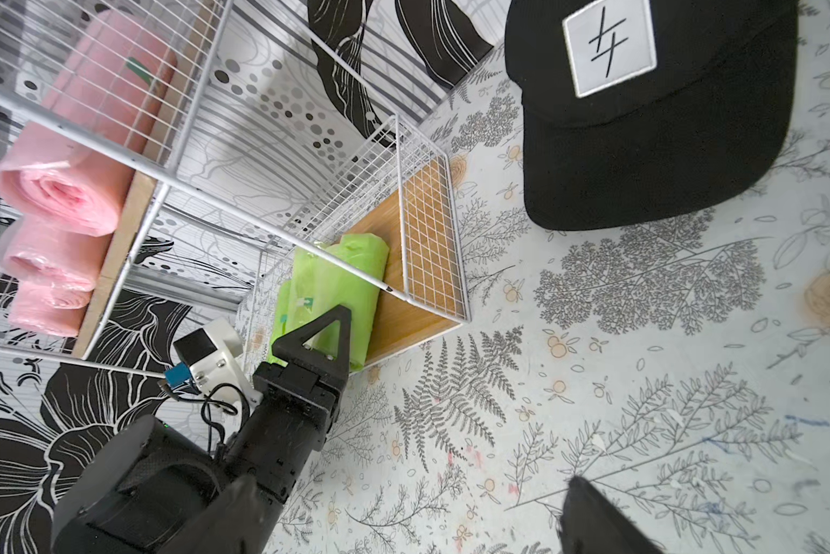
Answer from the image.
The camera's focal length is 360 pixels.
**Question:** Suppose the image is rotated 180 degrees. Which of the black cap at (x=650, y=56) or the pale pink roll at (x=50, y=257) would end up nearer the bottom edge?
**Answer:** the black cap

**Question:** Suppose I flip the picture like a mirror. Where does the pale pink roll at (x=50, y=257) land relative to the green roll at (x=284, y=288): left or right?
**Answer:** right

**Question:** First claim: the green roll at (x=284, y=288) is not nearer the camera than the black cap at (x=650, y=56). Second claim: the black cap at (x=650, y=56) is not nearer the camera than the green roll at (x=284, y=288). Which is mistaken, the first claim or the second claim?
**Answer:** the second claim

**Question:** To make the black cap at (x=650, y=56) as far from the camera as the green roll at (x=284, y=288), which way would the black cap at (x=650, y=56) need to move, away from the camera or toward the camera?
**Answer:** away from the camera

**Question:** If the black cap at (x=650, y=56) were spun around to face directly toward the green roll at (x=284, y=288), which side of the picture would it be facing, left or right?
**Answer:** left

**Question:** If the arm must stay on the far side of the pale pink roll at (x=50, y=257) from the black cap at (x=650, y=56), which side of the pale pink roll at (x=50, y=257) should it be on, left or right?
**Answer:** left

